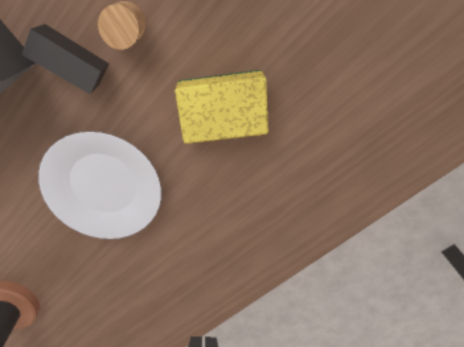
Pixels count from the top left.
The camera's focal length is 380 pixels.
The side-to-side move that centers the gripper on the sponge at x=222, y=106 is 16 mm to the right.
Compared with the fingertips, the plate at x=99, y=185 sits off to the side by 135 mm to the left.
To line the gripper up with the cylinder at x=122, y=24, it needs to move 77 mm to the left.
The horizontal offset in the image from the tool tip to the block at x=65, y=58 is 137 mm to the left.
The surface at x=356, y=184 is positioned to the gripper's right.
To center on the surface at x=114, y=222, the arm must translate left.
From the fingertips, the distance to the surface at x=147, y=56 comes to 340 mm.
